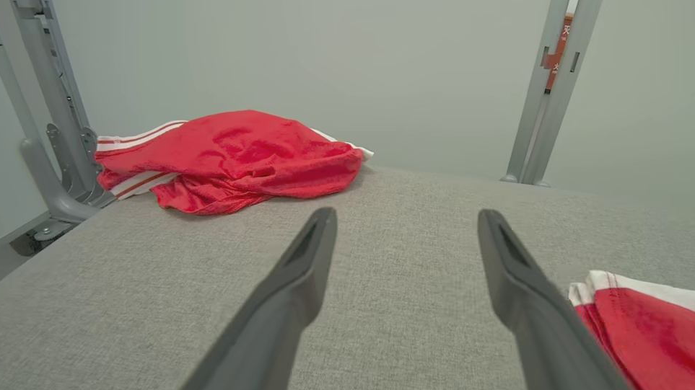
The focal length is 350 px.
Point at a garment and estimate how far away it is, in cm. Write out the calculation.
Position in the image: (221, 161)
Edge pixels: (101, 184), (343, 142)
Span in pixels = √((343 - 101)² + (184 - 142)²) = 246 px
Real span ≈ 26.1 cm
Depth = focal length × real span / span in pixels = 350 × 26.1 / 246 = 37.1 cm
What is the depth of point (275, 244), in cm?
29.7
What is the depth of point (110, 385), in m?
0.192
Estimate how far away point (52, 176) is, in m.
0.730
